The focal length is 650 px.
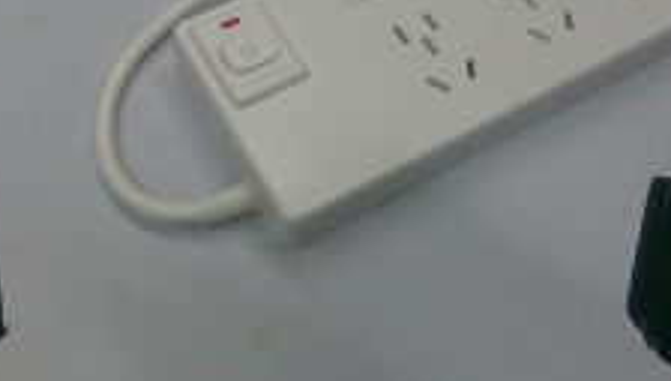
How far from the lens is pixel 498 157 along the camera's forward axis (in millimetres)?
246

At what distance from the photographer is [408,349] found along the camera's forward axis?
8.43 inches

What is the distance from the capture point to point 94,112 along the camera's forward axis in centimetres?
23.4

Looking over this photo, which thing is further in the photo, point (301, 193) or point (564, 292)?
point (564, 292)

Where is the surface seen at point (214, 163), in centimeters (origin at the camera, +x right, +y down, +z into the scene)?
(-4.4, -1.0, 23.1)

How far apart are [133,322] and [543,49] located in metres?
0.168

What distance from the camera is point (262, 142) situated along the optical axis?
0.683 feet

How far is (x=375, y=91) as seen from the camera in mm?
221

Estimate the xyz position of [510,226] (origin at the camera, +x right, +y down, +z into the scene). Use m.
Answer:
(0.059, 0.012, 0.236)

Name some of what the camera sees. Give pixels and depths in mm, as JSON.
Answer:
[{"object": "power strip", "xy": [471, 31], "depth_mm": 235}]

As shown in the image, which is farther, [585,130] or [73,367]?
[585,130]

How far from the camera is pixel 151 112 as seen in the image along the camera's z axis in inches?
9.28

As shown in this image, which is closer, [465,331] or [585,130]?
[465,331]

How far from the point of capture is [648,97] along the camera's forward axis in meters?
0.264

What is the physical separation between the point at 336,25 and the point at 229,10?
3.8cm

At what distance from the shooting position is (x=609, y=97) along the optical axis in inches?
10.31

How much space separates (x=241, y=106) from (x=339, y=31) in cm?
4.6

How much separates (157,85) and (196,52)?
0.097 ft
